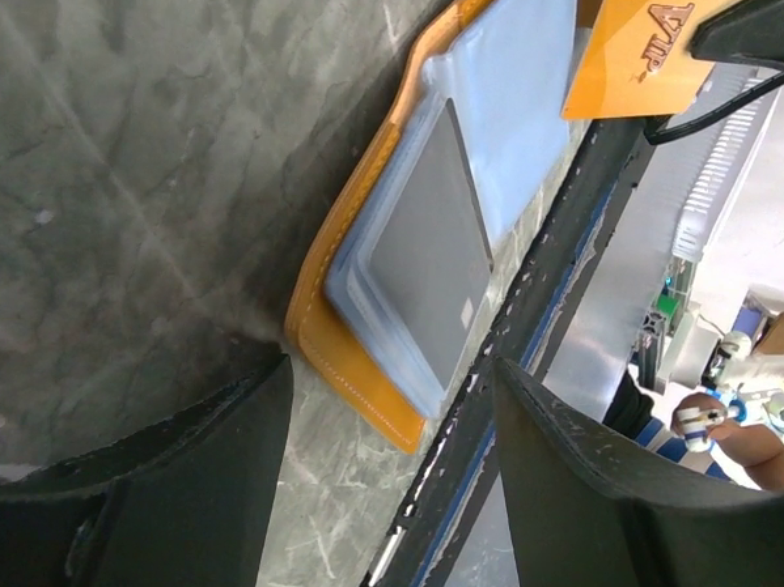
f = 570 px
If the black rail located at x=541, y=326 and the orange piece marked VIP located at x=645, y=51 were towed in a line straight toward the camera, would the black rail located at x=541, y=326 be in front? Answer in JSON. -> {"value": "no"}
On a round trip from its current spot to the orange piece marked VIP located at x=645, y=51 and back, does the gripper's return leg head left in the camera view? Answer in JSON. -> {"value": "yes"}
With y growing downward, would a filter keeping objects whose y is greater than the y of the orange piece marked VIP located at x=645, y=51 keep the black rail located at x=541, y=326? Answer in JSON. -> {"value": "yes"}
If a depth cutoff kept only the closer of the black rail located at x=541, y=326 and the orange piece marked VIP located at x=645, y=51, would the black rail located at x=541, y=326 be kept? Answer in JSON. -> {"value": "no"}
